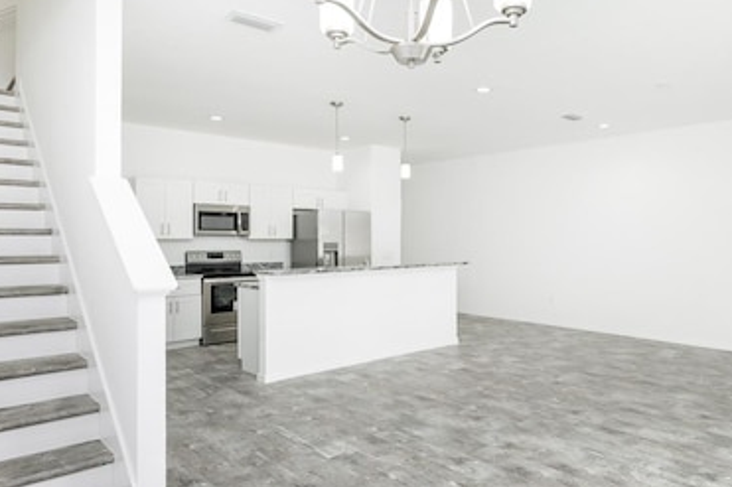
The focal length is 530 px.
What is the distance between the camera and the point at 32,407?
2820 millimetres

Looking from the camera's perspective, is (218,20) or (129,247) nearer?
(129,247)

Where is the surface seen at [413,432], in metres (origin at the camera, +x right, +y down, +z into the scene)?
(0.36, 1.33, 3.67)

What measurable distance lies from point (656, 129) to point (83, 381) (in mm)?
6739

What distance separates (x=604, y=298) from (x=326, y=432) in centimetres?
507

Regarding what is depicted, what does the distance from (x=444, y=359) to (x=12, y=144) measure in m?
4.40

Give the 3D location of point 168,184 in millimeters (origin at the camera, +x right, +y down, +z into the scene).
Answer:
(-2407, -739, 6944)

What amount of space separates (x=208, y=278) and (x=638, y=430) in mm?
5115

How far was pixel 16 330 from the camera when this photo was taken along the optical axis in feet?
10.0

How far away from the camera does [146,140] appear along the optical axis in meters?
7.27

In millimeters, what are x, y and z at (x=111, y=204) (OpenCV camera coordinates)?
(-1251, -198, 2823)

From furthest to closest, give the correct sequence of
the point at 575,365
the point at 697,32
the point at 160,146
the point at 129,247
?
the point at 160,146 → the point at 575,365 → the point at 697,32 → the point at 129,247

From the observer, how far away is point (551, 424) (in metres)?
3.71

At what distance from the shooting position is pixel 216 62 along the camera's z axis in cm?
452

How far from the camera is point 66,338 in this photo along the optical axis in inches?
126

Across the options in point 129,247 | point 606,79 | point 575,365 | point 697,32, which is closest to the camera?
point 129,247

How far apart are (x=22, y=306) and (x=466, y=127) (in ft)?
16.7

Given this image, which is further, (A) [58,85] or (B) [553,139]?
(B) [553,139]

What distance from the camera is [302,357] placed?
5332 millimetres

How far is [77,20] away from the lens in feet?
10.8

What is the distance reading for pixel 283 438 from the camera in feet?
12.0

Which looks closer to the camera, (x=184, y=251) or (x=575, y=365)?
(x=575, y=365)

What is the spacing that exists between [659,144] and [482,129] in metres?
2.37
